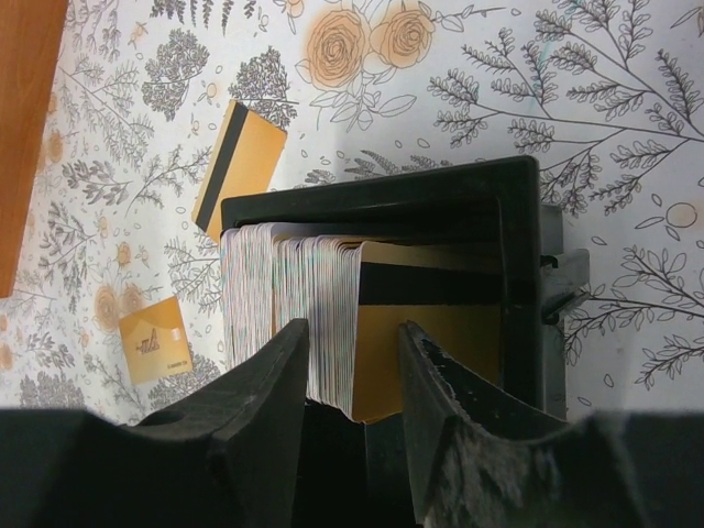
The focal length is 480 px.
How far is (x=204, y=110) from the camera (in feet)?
1.011

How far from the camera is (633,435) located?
0.032 m

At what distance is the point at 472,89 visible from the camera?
0.205 metres

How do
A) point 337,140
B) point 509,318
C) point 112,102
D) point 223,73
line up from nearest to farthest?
point 509,318
point 337,140
point 223,73
point 112,102

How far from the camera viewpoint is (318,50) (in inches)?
9.91

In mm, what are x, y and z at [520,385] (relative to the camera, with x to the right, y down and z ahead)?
(45, 33, 127)

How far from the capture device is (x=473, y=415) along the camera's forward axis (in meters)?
0.073

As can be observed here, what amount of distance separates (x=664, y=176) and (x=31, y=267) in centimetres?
53.4

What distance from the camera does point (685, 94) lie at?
16.2 cm

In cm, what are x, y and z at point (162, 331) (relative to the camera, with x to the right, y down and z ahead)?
(-14.1, 5.0, 35.2)

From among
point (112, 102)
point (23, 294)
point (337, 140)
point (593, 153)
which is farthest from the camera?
point (23, 294)

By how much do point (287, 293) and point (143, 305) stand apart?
253 mm

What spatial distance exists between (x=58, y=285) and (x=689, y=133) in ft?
1.600

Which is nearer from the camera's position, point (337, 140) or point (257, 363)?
point (257, 363)

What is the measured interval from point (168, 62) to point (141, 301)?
0.576 ft

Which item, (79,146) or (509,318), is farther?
(79,146)

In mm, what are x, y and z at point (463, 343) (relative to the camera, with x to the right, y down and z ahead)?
(36, 26, 154)

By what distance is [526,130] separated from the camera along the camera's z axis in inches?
7.62

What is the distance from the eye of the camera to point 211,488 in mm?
54

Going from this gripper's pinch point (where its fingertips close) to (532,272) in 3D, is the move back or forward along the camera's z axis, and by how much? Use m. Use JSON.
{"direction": "back", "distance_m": 0.027}

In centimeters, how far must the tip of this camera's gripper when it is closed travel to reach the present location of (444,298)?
3.1

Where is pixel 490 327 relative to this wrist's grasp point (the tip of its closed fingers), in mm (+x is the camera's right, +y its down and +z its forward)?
(46, 1, 10)

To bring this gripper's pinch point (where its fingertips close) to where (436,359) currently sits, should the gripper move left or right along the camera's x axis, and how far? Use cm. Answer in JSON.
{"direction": "right", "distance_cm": 1.8}

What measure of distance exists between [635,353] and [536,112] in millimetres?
101

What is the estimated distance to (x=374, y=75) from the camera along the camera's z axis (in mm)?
233

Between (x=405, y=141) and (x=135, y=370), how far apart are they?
0.286 meters

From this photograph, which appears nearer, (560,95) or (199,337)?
(560,95)
